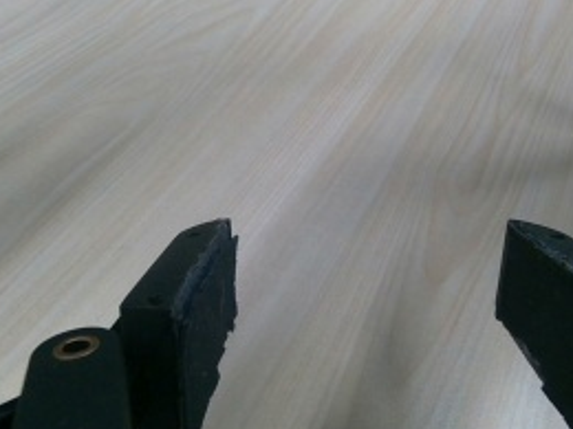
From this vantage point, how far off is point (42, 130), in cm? 23.8 cm
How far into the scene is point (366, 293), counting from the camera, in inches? 7.0 in
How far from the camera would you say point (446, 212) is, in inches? 7.9 in
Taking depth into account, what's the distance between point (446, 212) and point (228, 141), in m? 0.106 m
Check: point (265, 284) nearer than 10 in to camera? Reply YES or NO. YES
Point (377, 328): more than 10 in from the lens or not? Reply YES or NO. NO
